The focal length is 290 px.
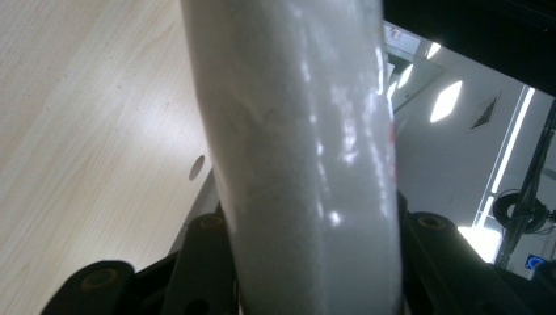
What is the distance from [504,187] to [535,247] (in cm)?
94.0

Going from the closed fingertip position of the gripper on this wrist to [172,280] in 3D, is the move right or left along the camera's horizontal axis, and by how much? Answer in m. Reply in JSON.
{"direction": "left", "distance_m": 0.031}

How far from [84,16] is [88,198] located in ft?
0.51

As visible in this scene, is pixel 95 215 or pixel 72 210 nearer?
pixel 72 210

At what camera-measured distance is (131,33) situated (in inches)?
8.56

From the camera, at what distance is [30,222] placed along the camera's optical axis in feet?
0.67

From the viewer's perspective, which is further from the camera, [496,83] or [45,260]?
[496,83]

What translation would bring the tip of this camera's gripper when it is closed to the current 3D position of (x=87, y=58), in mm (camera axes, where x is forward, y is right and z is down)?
(76, -136, -73)

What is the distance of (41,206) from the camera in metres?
0.21

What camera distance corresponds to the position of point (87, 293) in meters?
0.06

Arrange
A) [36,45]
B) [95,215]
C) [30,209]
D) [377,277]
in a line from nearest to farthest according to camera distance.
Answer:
[377,277] < [36,45] < [30,209] < [95,215]

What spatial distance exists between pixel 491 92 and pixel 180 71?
10.647 feet

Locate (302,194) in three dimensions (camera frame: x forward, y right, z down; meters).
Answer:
(0.057, 0.005, 0.007)

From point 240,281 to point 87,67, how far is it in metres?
0.20

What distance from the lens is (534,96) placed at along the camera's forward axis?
237.6 cm

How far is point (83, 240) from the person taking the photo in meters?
0.28

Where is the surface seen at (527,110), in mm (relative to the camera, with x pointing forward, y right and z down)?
(2373, 2098, -391)

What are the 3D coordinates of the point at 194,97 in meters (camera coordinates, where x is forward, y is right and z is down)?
(0.371, -0.108, -0.078)

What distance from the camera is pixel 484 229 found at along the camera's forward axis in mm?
2216

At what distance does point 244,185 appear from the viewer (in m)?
0.06

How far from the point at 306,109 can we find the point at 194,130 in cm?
38.7

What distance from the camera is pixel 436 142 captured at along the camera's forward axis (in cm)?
293.4

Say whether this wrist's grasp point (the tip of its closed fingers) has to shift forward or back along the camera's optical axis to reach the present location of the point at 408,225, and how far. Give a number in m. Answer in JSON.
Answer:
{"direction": "back", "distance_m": 0.037}

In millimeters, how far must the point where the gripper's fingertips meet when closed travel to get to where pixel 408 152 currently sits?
3373

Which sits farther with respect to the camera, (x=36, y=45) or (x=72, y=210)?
(x=72, y=210)

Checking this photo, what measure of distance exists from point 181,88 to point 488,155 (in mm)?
2862

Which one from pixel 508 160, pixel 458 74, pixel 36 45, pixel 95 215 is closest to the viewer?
pixel 36 45
